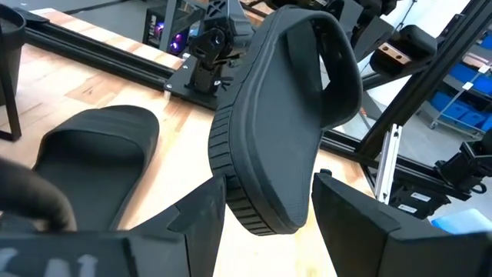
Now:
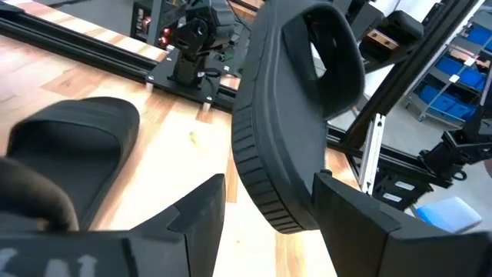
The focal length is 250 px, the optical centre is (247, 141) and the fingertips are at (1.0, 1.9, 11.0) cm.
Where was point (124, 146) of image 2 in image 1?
[147, 154]
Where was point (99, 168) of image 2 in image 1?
[124, 177]
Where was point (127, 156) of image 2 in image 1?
[148, 164]
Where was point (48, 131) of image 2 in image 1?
[74, 141]
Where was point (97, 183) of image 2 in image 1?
[122, 191]
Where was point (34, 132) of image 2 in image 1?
[61, 142]
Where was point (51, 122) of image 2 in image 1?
[76, 132]
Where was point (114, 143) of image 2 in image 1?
[138, 151]
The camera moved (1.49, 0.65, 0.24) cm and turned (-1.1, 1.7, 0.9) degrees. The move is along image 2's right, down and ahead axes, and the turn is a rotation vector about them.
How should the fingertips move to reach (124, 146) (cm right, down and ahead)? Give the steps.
Same point in image 1: (147, 154)
Lens distortion: small
With the camera's turn undone = (147, 154) rotated by (1.1, -1.7, -0.9) degrees = (139, 151)
Parallax in x = 139 − 124 = 15 px
Pixels from centre = 139 − 247 = -108 px
Depth = (focal length × move right − pixels from centre × move ahead) / parallax = (250 × 1.49 − (-108) × 0.24) / 15 = (372.5 − (-25.92)) / 15 = 398.42 / 15 = 26.6 cm
Right of the camera ≈ -13.2 cm
Down from the camera ≈ 0.6 cm
From the fingertips = (right, down, depth) − fingertips = (-13.2, 0.6, 26.6) − (1.0, 1.9, 11.0) = (-14.2, -1.3, 15.6) cm
Is that point where the fingertips would close? no
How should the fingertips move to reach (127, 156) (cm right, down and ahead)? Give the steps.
Same point in image 1: (148, 164)
Lens distortion: small
With the camera's turn undone = (148, 164) rotated by (1.1, -1.7, -0.9) degrees = (140, 161)
Parallax in x = 140 − 127 = 13 px
Pixels from centre = 140 − 247 = -107 px
Depth = (focal length × move right − pixels from centre × move ahead) / parallax = (250 × 1.49 − (-107) × 0.24) / 13 = (372.5 − (-25.68)) / 13 = 398.18 / 13 = 30.6 cm
Right of the camera ≈ -14.9 cm
Down from the camera ≈ 1.9 cm
From the fingertips = (right, down, depth) − fingertips = (-14.9, 1.9, 30.6) − (1.0, 1.9, 11.0) = (-15.9, 0.0, 19.6) cm
Is that point where the fingertips would close? no
